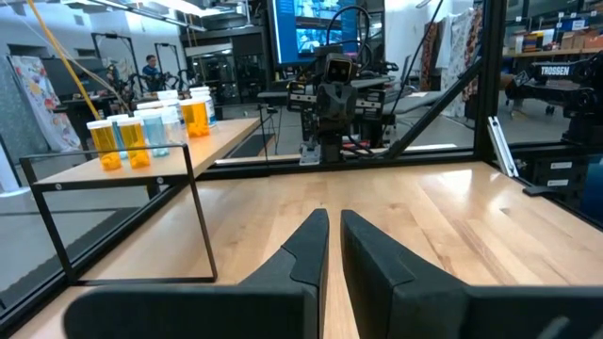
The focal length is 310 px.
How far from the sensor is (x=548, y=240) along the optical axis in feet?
1.322

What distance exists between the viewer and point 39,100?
13.072 feet

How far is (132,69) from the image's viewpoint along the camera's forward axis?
4.438 metres

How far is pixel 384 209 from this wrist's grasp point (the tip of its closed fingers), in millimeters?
447

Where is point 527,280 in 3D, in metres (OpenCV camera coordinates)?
(0.249, 0.120, 0.337)

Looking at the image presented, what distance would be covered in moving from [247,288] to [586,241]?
524 millimetres

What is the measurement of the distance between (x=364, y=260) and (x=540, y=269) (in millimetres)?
392

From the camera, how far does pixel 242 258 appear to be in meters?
0.431

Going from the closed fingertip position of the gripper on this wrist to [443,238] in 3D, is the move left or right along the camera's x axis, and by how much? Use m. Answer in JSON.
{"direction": "right", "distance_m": 0.188}

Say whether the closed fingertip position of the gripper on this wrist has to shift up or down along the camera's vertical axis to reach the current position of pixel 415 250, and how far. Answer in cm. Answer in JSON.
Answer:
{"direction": "down", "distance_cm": 8.6}

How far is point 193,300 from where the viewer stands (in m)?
0.035

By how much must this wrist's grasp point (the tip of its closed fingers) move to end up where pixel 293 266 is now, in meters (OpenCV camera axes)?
(-0.012, 0.001, -0.045)

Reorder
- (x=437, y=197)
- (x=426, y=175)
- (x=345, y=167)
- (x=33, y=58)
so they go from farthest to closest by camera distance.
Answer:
(x=33, y=58)
(x=345, y=167)
(x=426, y=175)
(x=437, y=197)

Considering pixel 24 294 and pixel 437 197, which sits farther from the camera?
pixel 437 197

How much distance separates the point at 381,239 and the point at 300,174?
0.674 meters

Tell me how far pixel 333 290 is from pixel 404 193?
0.300 m

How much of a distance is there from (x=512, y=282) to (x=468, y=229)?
11.7cm

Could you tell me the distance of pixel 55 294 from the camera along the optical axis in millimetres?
383

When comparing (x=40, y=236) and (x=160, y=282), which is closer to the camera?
(x=160, y=282)

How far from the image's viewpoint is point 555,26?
3717 millimetres

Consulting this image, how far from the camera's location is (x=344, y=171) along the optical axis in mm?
738

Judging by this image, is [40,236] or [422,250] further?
[40,236]

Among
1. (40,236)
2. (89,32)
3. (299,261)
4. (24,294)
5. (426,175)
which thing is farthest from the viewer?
(89,32)

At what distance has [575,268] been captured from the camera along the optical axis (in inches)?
13.69

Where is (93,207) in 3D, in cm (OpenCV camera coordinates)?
(-203.1, 33.8, 291.9)

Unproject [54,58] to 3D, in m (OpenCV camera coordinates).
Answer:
(-3.346, -1.526, 4.040)

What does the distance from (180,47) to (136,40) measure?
0.643 metres
